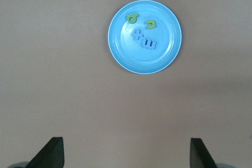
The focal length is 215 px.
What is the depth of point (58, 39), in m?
0.609
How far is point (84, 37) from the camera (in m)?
0.607
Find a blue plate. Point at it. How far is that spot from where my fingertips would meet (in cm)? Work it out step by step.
Where the fingertips would meet: at (126, 150), depth ≈ 16.4 cm
Blue plate: at (127, 53), depth ≈ 60.5 cm
Forward = object depth - fingertip depth = 60.5 - 16.4 = 44.1 cm
Right of the fingertips ≈ -2.6 cm
Down from the fingertips ≈ -10.6 cm
Total distance = sqrt(forward^2 + right^2 + down^2) = sqrt(44.1^2 + (-2.6)^2 + (-10.6)^2) = 45.4 cm
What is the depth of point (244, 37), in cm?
60.1
